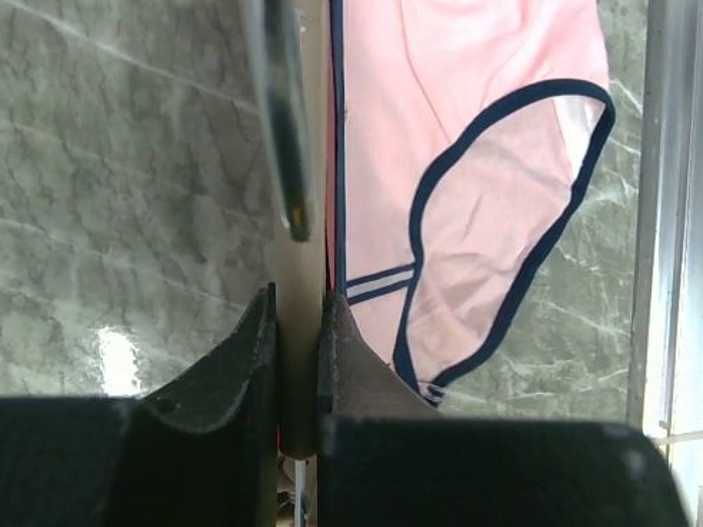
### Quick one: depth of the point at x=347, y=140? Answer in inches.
It's about 9.1 in away.

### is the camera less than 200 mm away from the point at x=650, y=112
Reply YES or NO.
NO

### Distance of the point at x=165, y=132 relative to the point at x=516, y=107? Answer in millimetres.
It comes to 151 mm.

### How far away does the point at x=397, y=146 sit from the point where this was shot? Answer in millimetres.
237 mm or so.

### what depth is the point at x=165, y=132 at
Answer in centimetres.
The depth is 21.2 cm.

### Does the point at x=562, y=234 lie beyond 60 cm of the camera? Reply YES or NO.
NO

